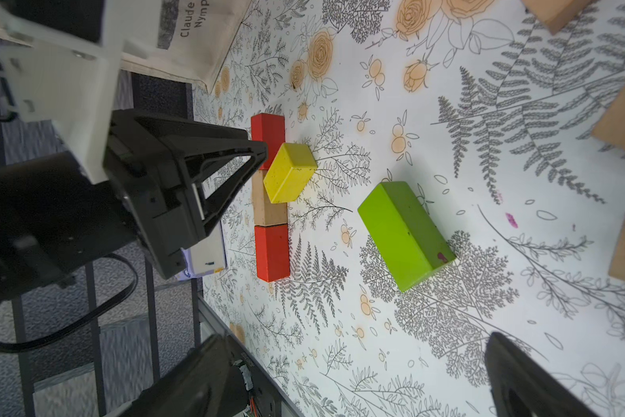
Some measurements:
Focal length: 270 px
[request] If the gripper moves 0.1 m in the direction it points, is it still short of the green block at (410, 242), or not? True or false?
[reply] false
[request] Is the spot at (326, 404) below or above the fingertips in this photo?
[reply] In the photo, the spot at (326, 404) is below the fingertips.
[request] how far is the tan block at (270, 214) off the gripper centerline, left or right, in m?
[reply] That's 0.096 m to the left.
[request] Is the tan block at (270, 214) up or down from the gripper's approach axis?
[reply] In the end effector's frame, the vertical direction toward the tan block at (270, 214) is down.
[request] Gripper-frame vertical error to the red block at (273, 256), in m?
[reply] For the arm to point straight at the red block at (273, 256), its up/down shift in the end effector's frame is 0.109 m down.
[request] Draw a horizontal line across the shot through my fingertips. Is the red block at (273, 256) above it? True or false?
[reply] True.
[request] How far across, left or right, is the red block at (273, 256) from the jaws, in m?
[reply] 0.094 m to the left to line up with the red block at (273, 256).
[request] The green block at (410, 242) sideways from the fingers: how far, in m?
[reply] 0.034 m to the right.
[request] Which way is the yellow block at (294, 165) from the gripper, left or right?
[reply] I'm going with left.
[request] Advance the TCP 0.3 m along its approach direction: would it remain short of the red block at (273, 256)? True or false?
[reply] false
